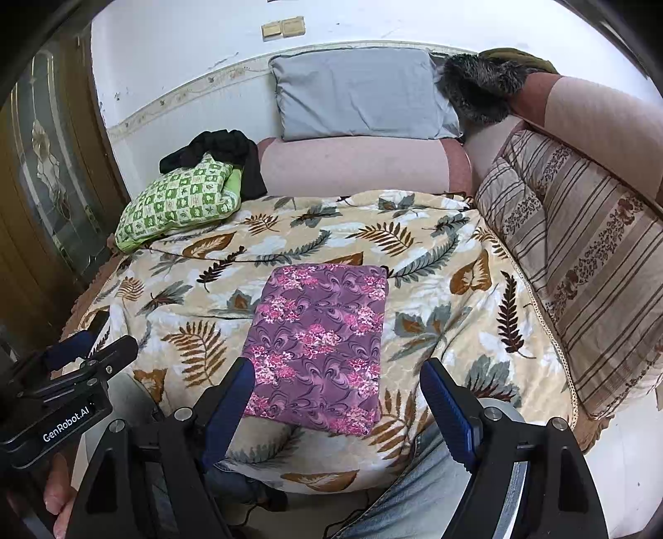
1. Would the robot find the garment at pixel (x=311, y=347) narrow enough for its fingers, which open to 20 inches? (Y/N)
Y
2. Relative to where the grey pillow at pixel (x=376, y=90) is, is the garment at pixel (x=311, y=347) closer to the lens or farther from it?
closer
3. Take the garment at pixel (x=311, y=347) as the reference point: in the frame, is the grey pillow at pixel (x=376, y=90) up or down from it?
up
